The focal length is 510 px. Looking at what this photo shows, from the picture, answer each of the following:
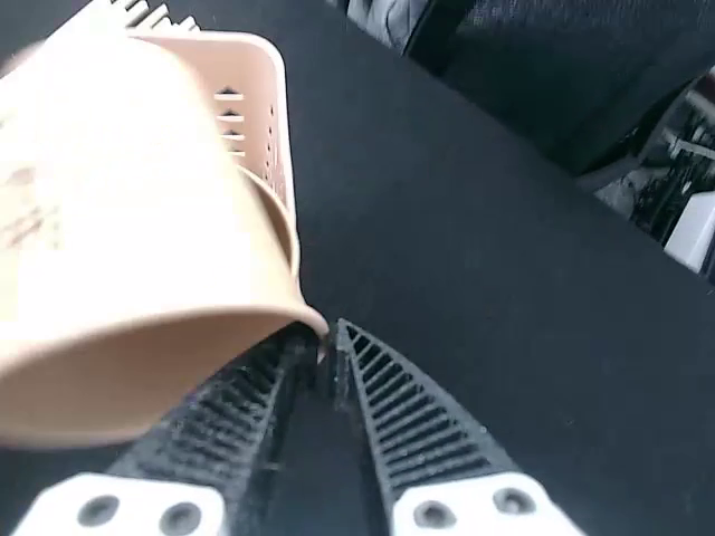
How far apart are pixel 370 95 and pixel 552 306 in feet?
0.677

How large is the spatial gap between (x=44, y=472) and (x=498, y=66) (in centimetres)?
50.8

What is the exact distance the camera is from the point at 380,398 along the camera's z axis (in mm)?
104

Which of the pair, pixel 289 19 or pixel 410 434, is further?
pixel 289 19

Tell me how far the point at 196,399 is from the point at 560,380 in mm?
303

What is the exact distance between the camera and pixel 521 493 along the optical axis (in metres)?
0.079

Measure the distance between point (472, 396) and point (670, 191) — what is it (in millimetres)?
967

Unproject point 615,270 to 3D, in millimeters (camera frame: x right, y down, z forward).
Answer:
(193, 6, 374)

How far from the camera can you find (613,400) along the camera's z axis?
34.5cm

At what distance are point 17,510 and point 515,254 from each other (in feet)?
1.129

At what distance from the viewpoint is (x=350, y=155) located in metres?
0.372

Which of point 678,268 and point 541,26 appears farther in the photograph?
point 541,26

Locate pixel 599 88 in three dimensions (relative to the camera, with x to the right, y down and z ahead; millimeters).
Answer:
(253, -177, 520)

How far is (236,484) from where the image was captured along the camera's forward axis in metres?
0.083

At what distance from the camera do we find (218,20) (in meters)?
0.391

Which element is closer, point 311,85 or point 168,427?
point 168,427

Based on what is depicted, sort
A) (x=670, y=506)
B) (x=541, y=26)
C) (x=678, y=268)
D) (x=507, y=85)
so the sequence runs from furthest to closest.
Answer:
(x=507, y=85) → (x=541, y=26) → (x=678, y=268) → (x=670, y=506)

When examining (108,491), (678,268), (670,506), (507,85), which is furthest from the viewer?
(507,85)

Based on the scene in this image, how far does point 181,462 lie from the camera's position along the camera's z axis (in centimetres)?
8.7

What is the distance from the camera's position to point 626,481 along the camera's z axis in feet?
1.078

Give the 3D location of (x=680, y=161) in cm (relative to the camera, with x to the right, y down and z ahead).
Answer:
(70.7, -21.6, 109.2)

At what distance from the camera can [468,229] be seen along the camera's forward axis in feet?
1.205
